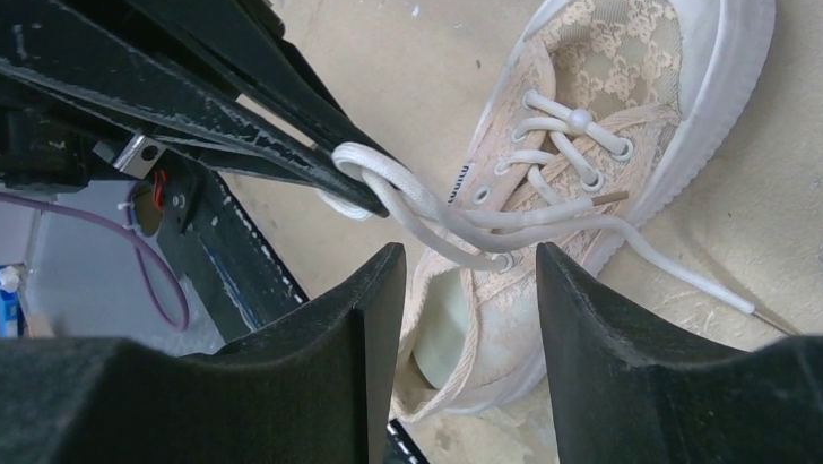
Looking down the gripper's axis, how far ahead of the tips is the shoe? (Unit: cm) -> 7.9
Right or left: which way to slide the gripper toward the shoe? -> right
